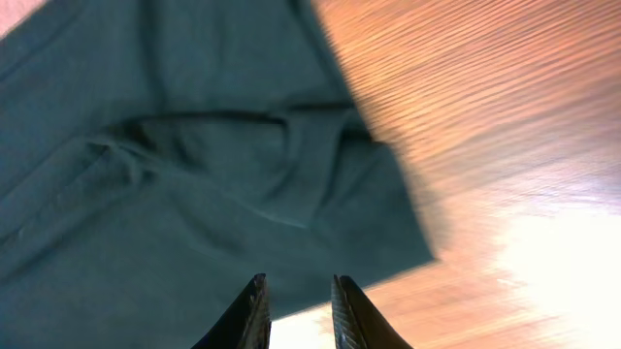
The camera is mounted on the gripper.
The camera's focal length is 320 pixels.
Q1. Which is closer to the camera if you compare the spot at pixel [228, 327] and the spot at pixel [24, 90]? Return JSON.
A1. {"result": "spot at pixel [228, 327]"}

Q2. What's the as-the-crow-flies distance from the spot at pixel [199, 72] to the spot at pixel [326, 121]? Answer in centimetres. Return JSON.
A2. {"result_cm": 8.3}

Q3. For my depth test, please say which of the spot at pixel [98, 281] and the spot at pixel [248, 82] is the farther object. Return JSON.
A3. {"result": "spot at pixel [98, 281]"}

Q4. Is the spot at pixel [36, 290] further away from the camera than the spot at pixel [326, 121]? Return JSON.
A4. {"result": true}

